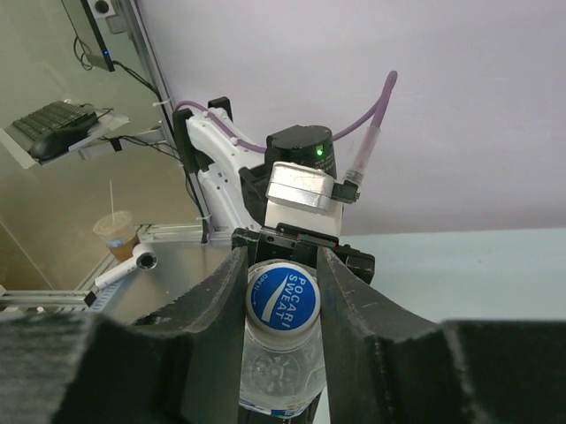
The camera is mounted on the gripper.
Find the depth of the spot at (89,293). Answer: roughly 81.4 cm
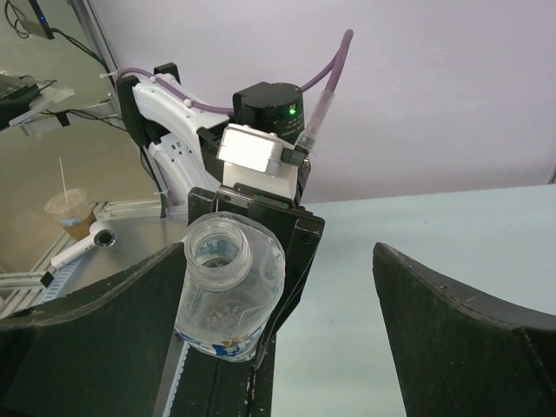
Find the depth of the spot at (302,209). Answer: roughly 28.3 cm
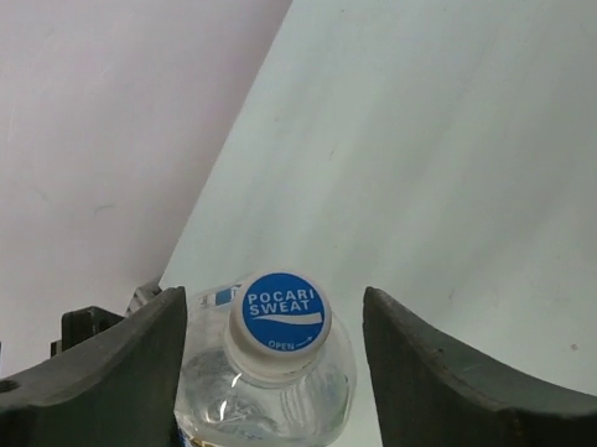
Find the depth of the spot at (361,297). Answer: roughly 49.8 cm
